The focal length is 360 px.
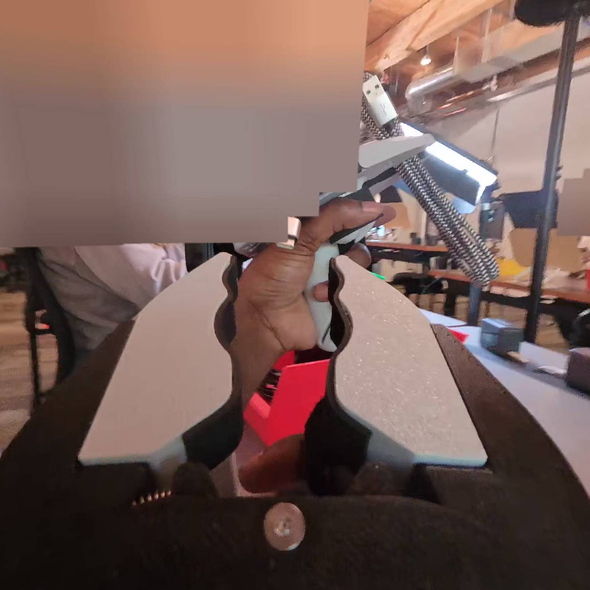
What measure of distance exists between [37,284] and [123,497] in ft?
3.010

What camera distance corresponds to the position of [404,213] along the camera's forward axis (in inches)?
102.11

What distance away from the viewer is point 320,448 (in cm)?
18.6

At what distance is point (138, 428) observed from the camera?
6.7 cm

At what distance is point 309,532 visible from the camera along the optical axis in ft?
0.168

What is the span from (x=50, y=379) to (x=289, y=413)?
7.280ft

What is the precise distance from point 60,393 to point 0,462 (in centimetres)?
1.5

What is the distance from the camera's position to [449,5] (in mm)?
3532

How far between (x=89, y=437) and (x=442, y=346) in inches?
3.07

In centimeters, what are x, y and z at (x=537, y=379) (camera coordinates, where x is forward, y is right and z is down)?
(60.7, 39.6, 13.9)

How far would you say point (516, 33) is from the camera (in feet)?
10.382

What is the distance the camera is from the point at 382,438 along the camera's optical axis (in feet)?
0.222

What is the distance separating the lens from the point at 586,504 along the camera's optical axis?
60 millimetres

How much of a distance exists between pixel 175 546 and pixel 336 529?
22mm

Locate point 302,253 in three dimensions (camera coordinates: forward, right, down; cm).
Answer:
(21.7, 0.4, -2.6)

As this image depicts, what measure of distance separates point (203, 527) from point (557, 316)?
7.240ft

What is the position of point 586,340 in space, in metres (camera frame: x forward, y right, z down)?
(2.058, 1.621, 0.251)

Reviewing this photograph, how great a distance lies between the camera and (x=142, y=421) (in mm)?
68
